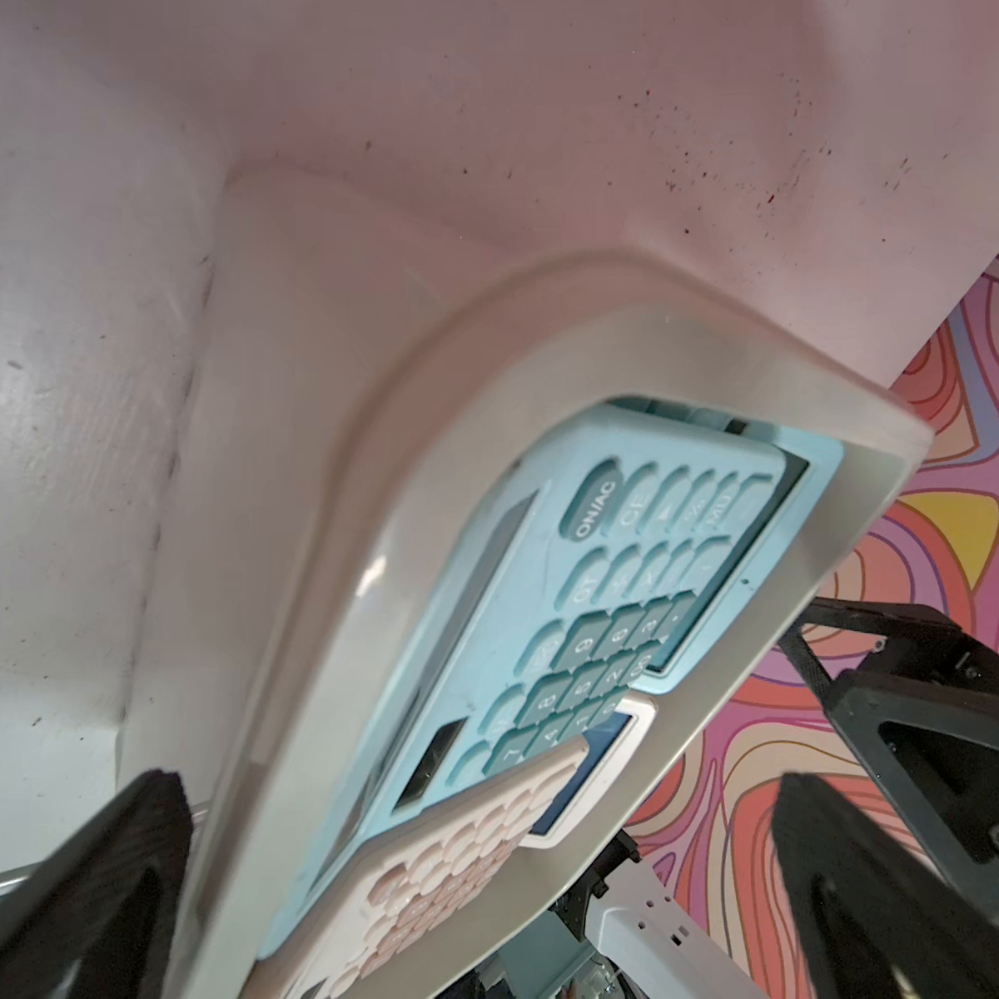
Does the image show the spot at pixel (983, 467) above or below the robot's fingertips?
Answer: In the image, the spot at pixel (983, 467) is above the robot's fingertips.
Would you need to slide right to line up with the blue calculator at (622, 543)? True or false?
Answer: true
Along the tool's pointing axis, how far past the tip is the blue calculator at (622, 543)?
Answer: 5.1 centimeters or so.
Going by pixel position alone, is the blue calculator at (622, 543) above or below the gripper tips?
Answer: In the image, the blue calculator at (622, 543) is above the gripper tips.
